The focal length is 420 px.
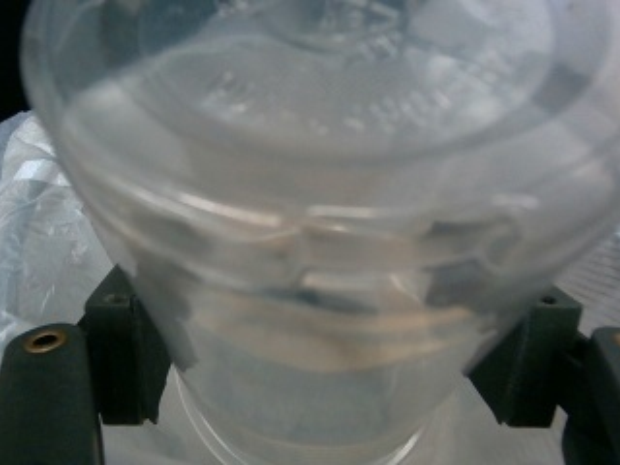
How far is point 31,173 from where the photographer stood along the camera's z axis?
0.518 ft

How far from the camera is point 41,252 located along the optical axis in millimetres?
147

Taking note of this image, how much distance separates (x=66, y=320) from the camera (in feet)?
0.486

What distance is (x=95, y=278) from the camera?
0.540ft

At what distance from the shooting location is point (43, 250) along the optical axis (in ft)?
0.486

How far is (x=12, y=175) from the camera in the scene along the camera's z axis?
0.156 m

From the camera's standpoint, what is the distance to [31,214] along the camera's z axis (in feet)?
0.497

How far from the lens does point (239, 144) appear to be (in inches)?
6.41

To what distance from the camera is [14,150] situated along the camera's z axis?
0.162 meters
